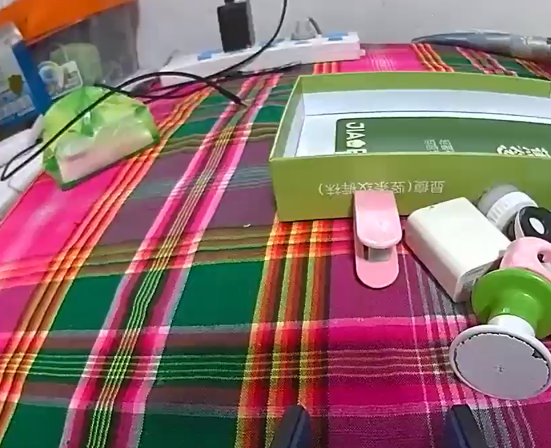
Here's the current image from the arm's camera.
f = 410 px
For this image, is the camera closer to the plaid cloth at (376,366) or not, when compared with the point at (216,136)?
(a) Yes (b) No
(a)

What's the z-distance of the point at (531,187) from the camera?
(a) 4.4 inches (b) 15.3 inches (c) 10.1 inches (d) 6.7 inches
(d)

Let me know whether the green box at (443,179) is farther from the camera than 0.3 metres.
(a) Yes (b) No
(b)

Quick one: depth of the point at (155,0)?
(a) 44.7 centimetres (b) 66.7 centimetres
(b)

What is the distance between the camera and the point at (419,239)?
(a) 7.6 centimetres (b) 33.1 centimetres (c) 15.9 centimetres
(c)

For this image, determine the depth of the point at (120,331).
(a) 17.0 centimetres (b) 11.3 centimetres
(a)

